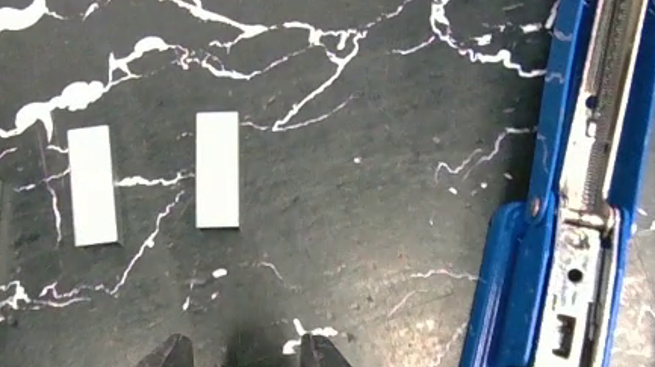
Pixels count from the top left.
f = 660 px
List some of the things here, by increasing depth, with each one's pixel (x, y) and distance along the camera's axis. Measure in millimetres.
- silver staple strip: [217, 163]; 188 mm
- silver staple strip: [90, 150]; 190 mm

